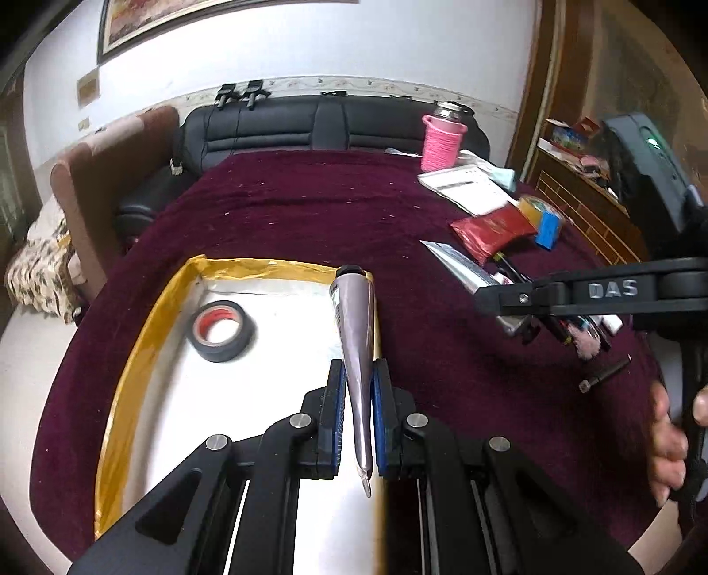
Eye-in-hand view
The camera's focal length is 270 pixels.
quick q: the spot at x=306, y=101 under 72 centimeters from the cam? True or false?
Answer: False
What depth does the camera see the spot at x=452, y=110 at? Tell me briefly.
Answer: From the viewpoint of this photo, the spot at x=452, y=110 is 45.8 centimeters away.
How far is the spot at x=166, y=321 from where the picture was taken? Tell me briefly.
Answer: The spot at x=166, y=321 is at a depth of 19.9 centimeters.
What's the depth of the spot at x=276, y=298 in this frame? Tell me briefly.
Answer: From where the picture was taken, the spot at x=276, y=298 is about 26.0 centimeters away.
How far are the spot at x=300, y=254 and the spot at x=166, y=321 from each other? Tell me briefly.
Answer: The straight-line distance between the spot at x=300, y=254 and the spot at x=166, y=321 is 17.9 centimeters.
